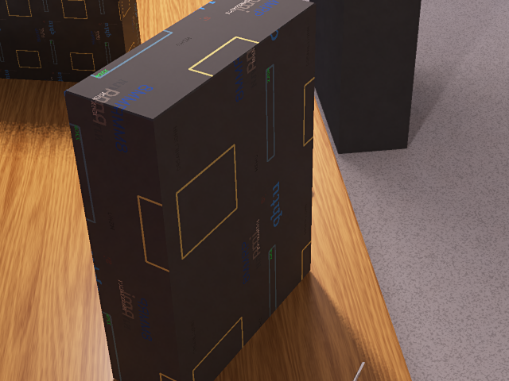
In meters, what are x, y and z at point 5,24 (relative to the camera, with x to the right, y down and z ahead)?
(-0.252, -0.168, 0.871)

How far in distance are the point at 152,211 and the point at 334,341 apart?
7.78 inches

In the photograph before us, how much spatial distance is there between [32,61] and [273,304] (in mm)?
431

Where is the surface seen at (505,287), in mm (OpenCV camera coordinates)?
(556, 216, 1911)

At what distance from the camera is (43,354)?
0.585 m

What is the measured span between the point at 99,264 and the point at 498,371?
4.507 ft

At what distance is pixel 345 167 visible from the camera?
230.9cm

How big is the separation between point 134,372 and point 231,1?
241mm

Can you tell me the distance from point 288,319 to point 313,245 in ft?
0.277

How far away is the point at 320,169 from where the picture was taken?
759 millimetres

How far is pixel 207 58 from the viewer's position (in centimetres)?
46.7

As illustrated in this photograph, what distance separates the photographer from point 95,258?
1.654 ft

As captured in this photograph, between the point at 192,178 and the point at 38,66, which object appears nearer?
the point at 192,178

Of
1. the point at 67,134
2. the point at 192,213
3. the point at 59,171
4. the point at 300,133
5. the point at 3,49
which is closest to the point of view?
the point at 192,213

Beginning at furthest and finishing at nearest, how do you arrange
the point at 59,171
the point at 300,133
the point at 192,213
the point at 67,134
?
the point at 67,134 > the point at 59,171 > the point at 300,133 > the point at 192,213

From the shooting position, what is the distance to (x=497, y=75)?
106.61 inches

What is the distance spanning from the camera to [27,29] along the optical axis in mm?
871

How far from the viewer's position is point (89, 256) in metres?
0.668

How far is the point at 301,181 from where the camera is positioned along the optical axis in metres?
0.584

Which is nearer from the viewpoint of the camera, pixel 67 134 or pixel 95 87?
pixel 95 87

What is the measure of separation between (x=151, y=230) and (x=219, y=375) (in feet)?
0.489

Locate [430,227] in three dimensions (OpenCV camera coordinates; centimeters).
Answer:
(42.7, 9.0, 209.2)

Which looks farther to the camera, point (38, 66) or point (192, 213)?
point (38, 66)
